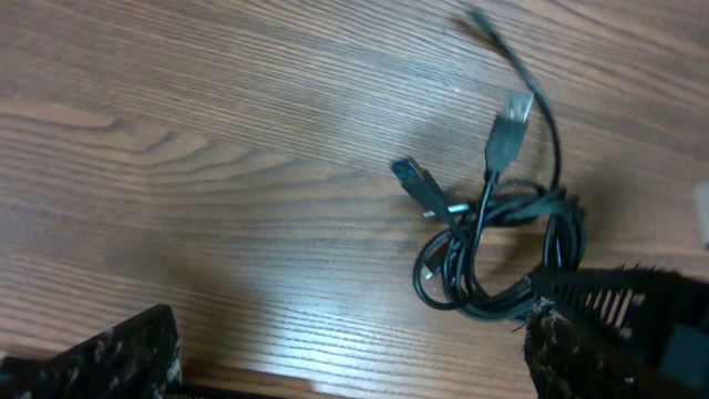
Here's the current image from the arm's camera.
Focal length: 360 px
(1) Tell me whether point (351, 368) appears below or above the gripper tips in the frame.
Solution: below
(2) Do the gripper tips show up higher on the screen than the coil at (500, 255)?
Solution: no
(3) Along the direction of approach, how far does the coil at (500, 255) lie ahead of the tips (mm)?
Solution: 181 mm
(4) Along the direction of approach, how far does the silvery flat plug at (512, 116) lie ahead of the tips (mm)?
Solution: 213 mm
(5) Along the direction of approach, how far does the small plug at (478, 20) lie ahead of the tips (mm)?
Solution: 232 mm
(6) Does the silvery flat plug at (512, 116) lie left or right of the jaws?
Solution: right
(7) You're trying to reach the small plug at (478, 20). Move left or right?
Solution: right
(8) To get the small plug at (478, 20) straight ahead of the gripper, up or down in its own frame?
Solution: up
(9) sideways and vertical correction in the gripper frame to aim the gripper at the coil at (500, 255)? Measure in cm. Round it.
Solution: 12 cm to the right and 10 cm down
